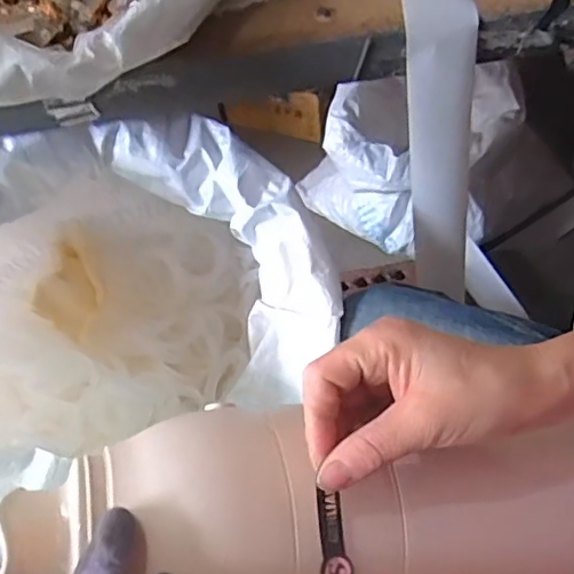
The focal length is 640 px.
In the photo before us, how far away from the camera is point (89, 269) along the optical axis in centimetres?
64.4

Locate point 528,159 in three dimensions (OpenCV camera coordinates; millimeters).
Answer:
(477, -247, 1241)

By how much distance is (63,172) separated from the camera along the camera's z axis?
0.56 meters

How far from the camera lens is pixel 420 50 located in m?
0.50

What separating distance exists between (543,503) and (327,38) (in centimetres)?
36.4

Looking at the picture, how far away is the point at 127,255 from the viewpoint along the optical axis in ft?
2.13

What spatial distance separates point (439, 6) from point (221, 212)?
24.3 cm

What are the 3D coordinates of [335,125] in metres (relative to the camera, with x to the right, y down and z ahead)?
(0.087, -0.265, 1.105)

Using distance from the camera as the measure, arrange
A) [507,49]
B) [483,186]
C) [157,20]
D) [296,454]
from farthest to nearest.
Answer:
[483,186]
[507,49]
[157,20]
[296,454]

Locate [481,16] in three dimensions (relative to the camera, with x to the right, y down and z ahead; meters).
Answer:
(0.152, -0.205, 0.501)

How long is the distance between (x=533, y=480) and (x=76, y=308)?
1.506 ft

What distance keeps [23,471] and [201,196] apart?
27.0 cm

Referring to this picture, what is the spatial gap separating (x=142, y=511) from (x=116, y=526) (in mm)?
16

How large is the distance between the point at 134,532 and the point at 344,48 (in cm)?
38.6

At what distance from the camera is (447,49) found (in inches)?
19.74

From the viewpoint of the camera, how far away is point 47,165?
54.6 centimetres

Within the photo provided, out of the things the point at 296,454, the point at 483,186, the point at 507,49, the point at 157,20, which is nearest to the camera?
the point at 296,454

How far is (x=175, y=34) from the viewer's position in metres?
0.46

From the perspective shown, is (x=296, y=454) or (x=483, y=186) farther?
(x=483, y=186)

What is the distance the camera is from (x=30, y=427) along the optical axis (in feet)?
1.78

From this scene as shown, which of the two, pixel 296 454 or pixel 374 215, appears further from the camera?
pixel 374 215

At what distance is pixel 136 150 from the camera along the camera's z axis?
21.91 inches

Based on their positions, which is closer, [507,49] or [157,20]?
[157,20]
